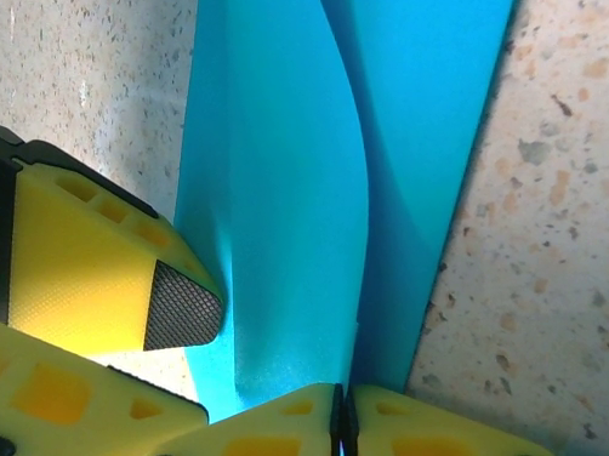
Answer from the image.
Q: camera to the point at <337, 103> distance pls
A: About 89 millimeters
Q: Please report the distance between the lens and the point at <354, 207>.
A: About 89 millimeters
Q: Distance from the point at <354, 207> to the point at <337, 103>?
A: About 20 millimeters
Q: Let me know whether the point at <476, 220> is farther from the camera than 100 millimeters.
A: No
